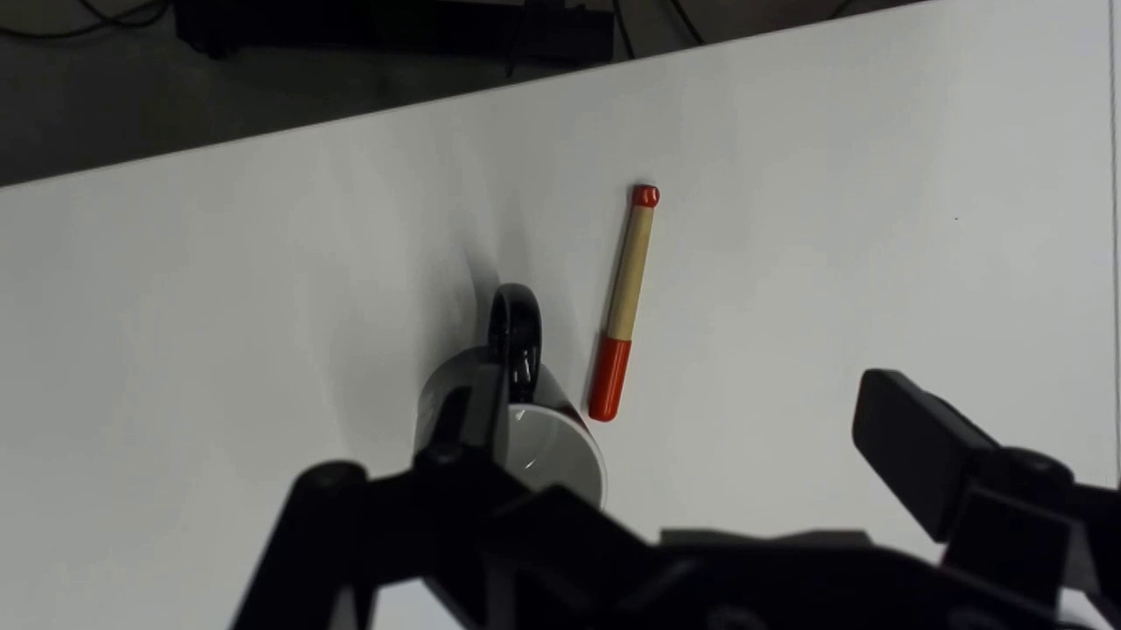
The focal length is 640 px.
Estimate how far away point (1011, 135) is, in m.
0.403
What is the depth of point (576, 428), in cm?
29.3
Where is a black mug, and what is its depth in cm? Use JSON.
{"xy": [550, 456], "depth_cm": 31.7}
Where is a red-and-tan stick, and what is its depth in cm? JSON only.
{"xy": [613, 355], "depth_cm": 37.2}
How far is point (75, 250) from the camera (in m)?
0.328
